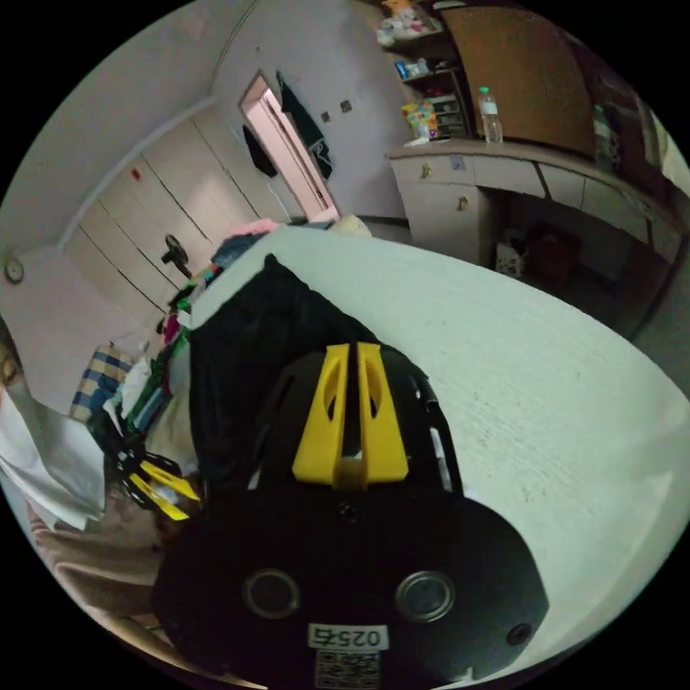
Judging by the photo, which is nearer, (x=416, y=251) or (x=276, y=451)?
(x=276, y=451)

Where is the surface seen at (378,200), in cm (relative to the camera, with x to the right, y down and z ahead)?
(30.6, -137.0, 173.5)

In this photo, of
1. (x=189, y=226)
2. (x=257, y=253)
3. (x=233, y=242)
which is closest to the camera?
(x=257, y=253)

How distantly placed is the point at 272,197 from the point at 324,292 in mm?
3411

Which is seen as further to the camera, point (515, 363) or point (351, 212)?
point (351, 212)

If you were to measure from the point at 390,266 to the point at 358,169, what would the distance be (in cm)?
192.1

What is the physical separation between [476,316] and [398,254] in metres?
0.167

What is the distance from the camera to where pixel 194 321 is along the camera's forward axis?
564mm

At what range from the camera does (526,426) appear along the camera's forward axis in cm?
12.8

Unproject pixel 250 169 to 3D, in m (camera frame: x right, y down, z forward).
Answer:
(-1.389, -2.507, 2.278)

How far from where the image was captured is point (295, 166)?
7.128 feet

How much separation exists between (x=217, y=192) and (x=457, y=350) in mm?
3541

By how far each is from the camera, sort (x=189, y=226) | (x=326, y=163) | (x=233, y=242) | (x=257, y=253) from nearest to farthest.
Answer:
(x=257, y=253)
(x=233, y=242)
(x=326, y=163)
(x=189, y=226)

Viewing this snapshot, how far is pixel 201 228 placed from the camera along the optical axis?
8.015 feet

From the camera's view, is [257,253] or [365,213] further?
[365,213]

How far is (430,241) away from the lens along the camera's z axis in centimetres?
108.5

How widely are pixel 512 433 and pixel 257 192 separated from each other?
3673 millimetres

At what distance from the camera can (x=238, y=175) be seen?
2.250 metres

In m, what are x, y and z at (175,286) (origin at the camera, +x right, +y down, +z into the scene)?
(-2.600, -0.881, 2.624)

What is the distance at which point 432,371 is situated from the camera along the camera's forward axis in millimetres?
192

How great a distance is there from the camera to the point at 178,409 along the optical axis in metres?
0.817

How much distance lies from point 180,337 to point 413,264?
144.5 cm

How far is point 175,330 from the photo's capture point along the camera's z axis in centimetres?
118.1
